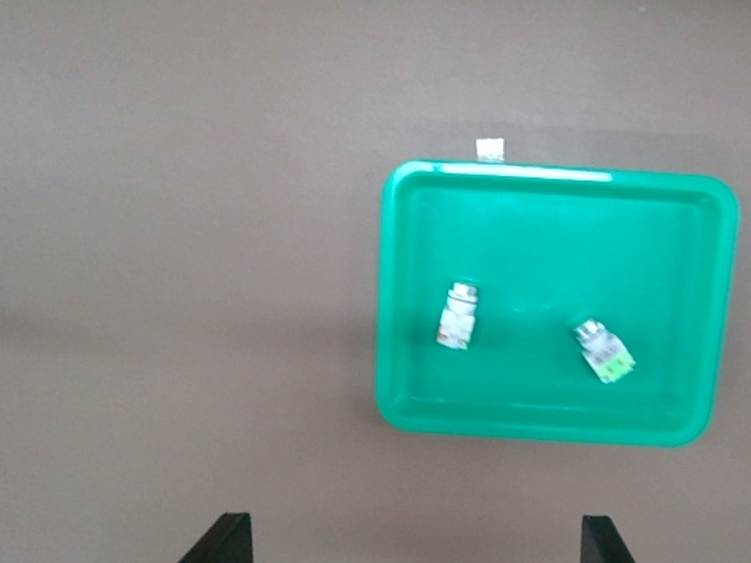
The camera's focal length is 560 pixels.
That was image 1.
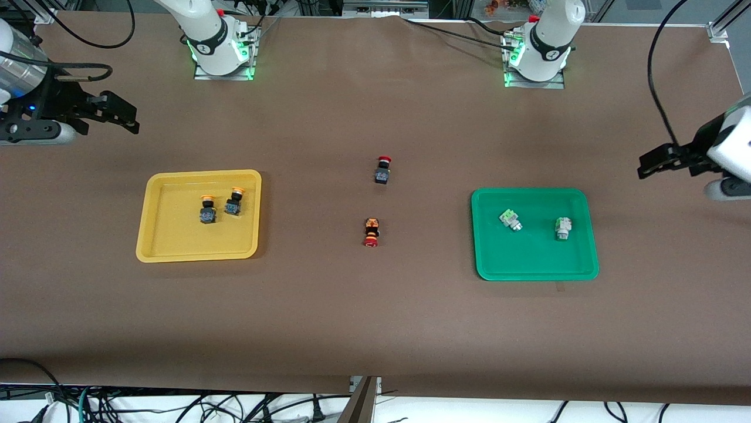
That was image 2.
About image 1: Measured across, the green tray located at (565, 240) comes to 332 mm.
